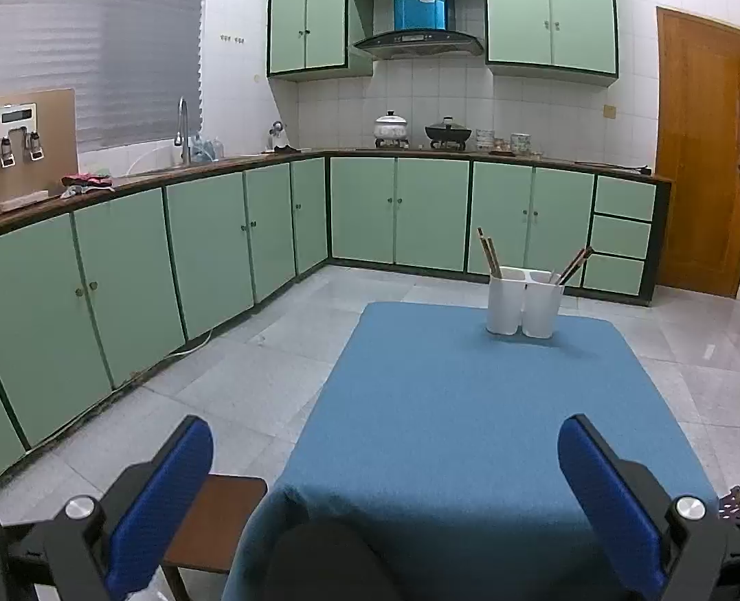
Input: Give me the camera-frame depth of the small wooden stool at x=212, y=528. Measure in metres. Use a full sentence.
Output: In this image, the depth of the small wooden stool at x=212, y=528 is roughly 0.70 m.
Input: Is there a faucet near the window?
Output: Yes, there is a faucet near the window.
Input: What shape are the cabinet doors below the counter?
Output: The cabinet doors are rectangular.
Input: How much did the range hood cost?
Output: Can't tell from the photo.
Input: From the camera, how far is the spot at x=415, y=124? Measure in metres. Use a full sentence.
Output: Seen from the camera, the spot at x=415, y=124 lies at a depth of 2.92 m.
